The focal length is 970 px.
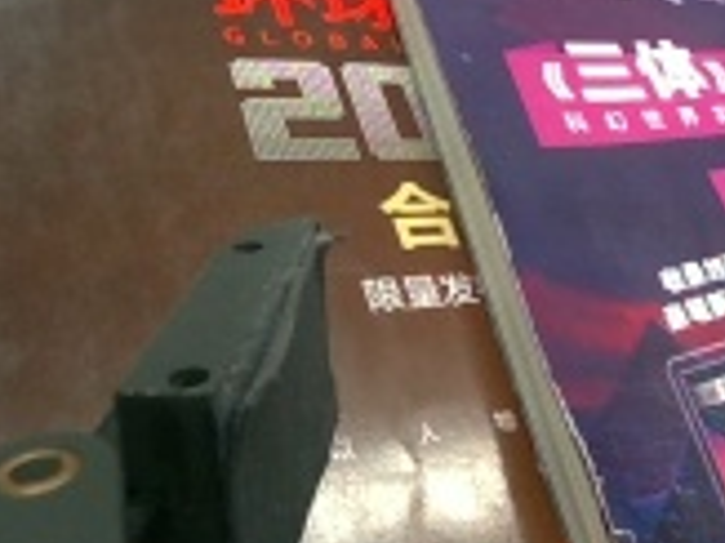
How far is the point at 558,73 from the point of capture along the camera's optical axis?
7.19 inches

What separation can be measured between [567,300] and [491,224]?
0.057 ft

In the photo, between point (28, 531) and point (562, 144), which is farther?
point (562, 144)

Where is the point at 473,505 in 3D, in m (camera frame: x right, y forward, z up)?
(0.016, 0.133, -0.032)

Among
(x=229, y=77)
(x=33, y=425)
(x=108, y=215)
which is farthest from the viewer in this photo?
(x=229, y=77)

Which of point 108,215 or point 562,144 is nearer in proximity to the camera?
point 108,215

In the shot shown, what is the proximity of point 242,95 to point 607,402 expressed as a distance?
7.8cm

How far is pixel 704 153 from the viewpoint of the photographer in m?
0.18

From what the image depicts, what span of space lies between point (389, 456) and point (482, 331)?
27 mm

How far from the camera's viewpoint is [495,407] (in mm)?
143

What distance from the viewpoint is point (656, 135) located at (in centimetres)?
18.2

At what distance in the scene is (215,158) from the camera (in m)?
0.15

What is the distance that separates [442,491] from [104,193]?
6.4cm

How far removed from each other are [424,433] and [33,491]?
77 mm

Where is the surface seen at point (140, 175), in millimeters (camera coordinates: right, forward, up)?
(-32, 149, 14)

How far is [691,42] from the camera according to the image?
205 mm

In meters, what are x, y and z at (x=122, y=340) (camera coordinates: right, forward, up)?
(-0.031, 0.133, -0.009)

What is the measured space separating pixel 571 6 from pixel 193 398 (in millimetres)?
154

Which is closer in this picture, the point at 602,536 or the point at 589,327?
the point at 602,536

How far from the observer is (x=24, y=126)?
0.15m

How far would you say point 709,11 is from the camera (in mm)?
215

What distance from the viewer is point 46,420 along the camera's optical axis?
4.88 inches

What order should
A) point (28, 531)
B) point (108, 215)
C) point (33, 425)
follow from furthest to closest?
point (108, 215) → point (33, 425) → point (28, 531)
